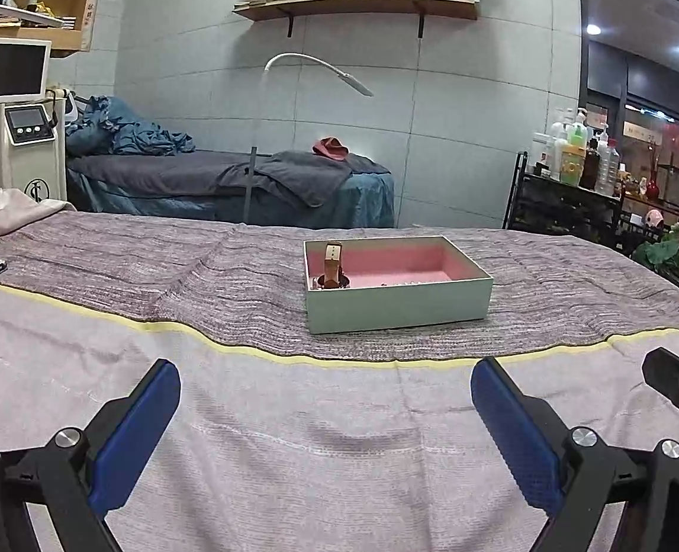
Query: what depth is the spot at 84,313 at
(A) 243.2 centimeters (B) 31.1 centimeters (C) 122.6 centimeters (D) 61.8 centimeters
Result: B
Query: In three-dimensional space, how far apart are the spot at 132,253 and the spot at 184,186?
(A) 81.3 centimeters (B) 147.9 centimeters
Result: A
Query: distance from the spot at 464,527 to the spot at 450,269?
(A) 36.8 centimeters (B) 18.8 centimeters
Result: A
